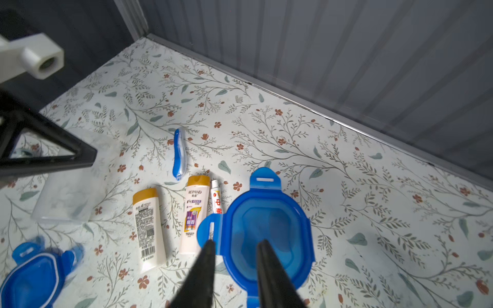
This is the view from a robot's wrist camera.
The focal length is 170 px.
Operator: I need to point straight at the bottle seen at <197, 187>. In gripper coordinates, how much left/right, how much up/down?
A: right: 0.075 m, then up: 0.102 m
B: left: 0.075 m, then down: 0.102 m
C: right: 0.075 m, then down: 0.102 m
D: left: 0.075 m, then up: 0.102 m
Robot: B
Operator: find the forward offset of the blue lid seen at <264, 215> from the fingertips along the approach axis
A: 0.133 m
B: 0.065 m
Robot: B
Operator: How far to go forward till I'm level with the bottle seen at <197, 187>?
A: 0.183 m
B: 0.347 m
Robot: A
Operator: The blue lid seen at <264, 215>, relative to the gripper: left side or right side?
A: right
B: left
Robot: A
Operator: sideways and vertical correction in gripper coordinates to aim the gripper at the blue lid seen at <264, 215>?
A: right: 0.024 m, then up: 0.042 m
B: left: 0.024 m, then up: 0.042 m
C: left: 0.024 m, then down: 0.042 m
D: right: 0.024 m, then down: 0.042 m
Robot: D
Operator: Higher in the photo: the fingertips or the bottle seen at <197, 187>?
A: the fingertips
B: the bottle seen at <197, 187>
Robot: B
